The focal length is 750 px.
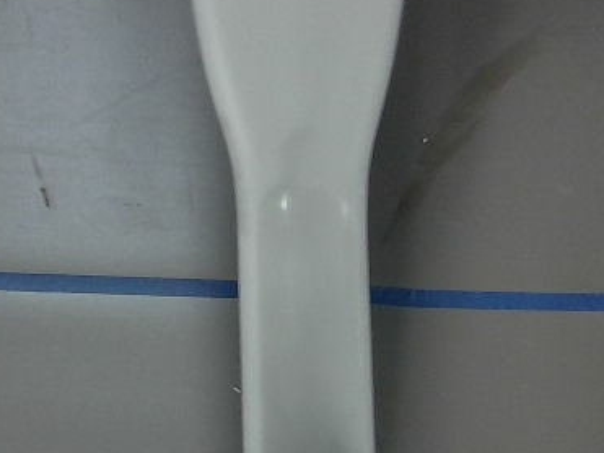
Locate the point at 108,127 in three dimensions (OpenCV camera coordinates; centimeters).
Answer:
(-8.4, -4.3, 32.5)

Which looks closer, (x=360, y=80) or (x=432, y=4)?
(x=360, y=80)

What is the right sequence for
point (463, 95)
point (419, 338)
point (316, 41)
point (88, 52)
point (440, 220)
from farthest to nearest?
1. point (419, 338)
2. point (440, 220)
3. point (463, 95)
4. point (88, 52)
5. point (316, 41)

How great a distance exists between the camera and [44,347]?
0.368m

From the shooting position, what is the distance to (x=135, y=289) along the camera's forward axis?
358 mm

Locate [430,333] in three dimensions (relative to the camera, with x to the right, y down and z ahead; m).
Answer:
(0.064, 0.054, 0.381)

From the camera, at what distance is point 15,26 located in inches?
12.00

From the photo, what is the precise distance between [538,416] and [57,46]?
0.302 metres

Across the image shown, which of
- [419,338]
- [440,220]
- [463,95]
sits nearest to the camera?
[463,95]

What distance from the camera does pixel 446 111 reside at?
1.098 feet

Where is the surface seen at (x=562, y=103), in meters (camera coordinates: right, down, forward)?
(0.111, -0.052, 0.337)

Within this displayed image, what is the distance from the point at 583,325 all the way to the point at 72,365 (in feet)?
0.845

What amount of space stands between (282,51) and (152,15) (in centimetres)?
19.5

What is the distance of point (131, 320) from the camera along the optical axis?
1.198 feet

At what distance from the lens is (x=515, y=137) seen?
0.342 metres

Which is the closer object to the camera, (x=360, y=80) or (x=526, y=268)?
(x=360, y=80)

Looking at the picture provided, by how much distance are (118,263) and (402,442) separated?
0.600ft

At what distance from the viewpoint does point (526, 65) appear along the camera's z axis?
329mm

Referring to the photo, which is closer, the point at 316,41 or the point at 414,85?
the point at 316,41

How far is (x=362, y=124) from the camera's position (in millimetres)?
134

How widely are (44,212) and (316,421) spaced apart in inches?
9.55

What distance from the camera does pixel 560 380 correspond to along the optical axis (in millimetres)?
399

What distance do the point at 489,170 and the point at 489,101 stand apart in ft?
0.102
